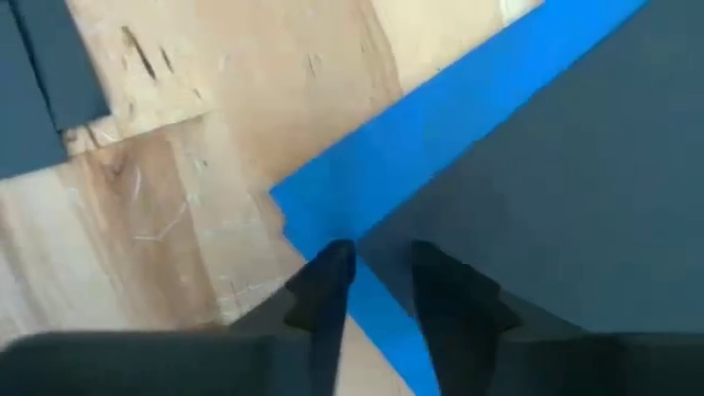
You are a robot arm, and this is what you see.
the dark grey sheet near (572, 177) depth value: 0.112 m
farther from lens, the spot at (622, 369) or the spot at (462, 119): the spot at (462, 119)
range to the spot at (515, 260): 0.111 m
the spot at (271, 195) / the dark grey sheet near (572, 177) distance: 0.093 m
the spot at (661, 166) z distance from camera: 0.113 m
the spot at (271, 195) z-depth: 0.100 m
the spot at (217, 274) depth value: 0.100 m
